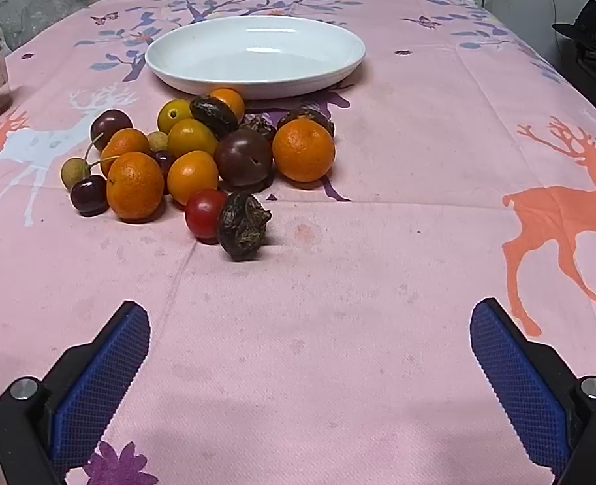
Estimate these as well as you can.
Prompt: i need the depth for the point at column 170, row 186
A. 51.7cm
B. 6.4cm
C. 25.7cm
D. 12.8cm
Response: C. 25.7cm

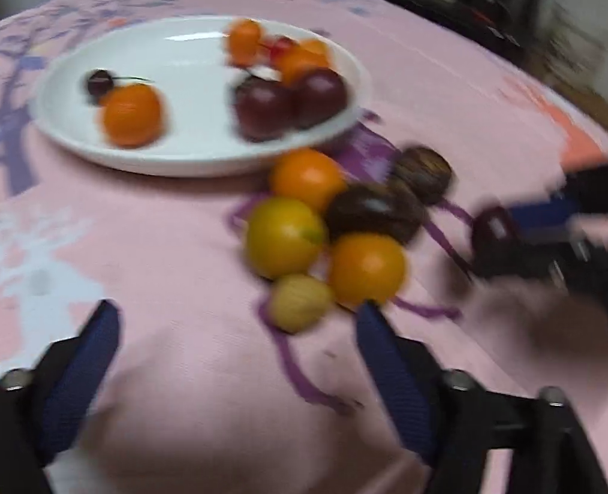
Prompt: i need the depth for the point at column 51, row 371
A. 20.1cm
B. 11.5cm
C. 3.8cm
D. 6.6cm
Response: D. 6.6cm

